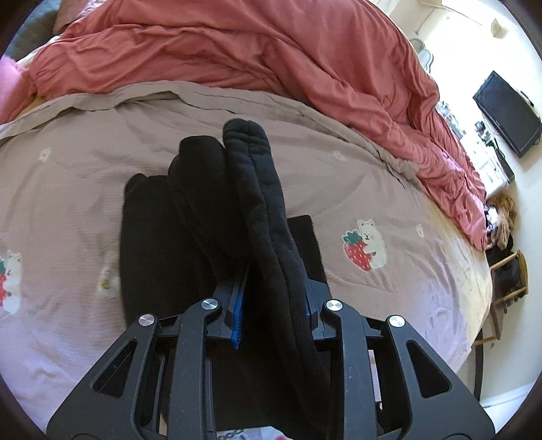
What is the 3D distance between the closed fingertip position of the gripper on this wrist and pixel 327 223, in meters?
0.208

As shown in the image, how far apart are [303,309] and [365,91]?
60.6 centimetres

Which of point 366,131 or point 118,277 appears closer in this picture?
point 118,277

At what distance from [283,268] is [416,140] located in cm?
73.4

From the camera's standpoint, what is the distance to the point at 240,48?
0.334m

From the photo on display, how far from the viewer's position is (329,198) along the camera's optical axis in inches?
13.53

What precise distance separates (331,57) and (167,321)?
21.89 inches

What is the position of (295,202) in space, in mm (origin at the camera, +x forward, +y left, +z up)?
(315, -38, 20)

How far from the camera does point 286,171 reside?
33.8 centimetres

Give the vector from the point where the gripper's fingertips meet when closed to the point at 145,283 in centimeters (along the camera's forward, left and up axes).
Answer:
(4.4, 12.5, -3.3)

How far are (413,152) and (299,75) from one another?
388 millimetres

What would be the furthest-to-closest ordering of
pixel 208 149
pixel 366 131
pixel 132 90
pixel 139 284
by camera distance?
pixel 366 131
pixel 132 90
pixel 139 284
pixel 208 149

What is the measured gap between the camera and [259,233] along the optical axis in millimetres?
98

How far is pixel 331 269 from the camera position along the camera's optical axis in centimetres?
27.9

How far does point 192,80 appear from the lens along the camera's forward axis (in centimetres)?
35.5

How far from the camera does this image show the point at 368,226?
34.2cm

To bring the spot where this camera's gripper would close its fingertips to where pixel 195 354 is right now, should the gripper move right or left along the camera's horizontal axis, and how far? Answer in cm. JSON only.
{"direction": "left", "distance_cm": 2.4}

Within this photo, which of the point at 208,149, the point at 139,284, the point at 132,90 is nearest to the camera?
the point at 208,149

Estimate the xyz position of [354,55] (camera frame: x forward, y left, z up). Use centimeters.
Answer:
(38.1, -21.4, 40.6)

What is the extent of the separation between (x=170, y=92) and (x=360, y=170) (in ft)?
1.393

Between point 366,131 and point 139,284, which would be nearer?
point 139,284

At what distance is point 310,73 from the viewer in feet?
1.244

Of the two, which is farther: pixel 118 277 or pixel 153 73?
pixel 153 73

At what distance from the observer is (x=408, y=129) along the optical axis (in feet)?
1.900

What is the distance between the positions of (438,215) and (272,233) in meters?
0.684

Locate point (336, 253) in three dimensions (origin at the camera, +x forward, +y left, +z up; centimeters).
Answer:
(29.6, -9.8, -5.6)

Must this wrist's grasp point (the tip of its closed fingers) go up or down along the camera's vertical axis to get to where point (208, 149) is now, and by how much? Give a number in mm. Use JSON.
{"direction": "up", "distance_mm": 77}
